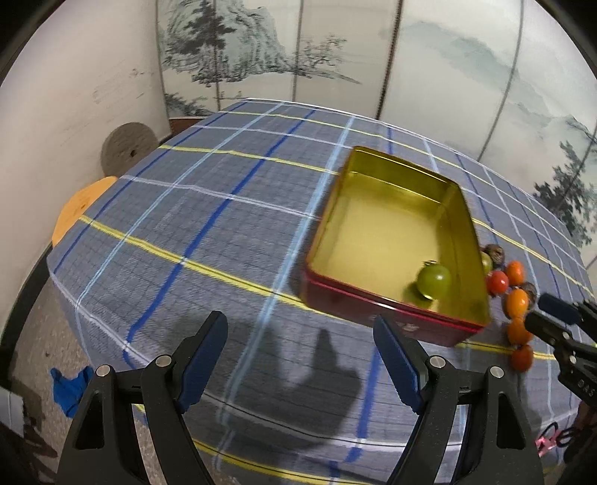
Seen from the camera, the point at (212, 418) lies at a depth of 13.1 centimetres.
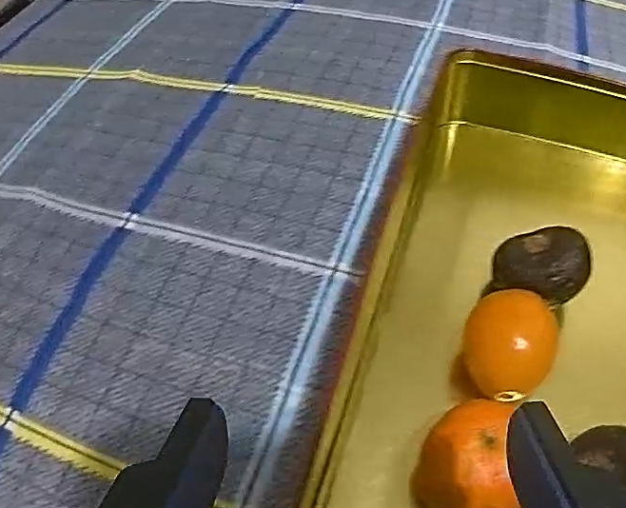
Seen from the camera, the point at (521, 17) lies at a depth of 38.2 centimetres.
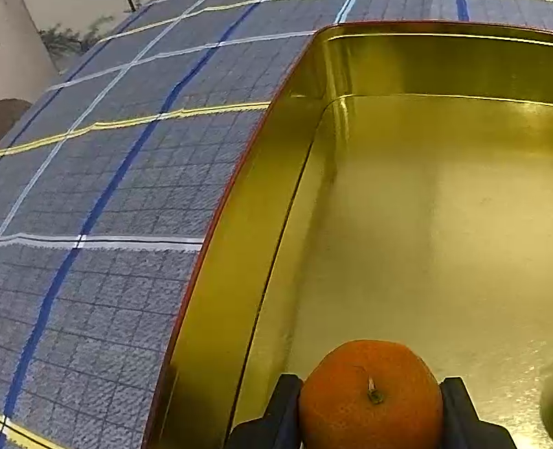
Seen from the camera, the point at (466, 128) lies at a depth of 19.8 centimetres.
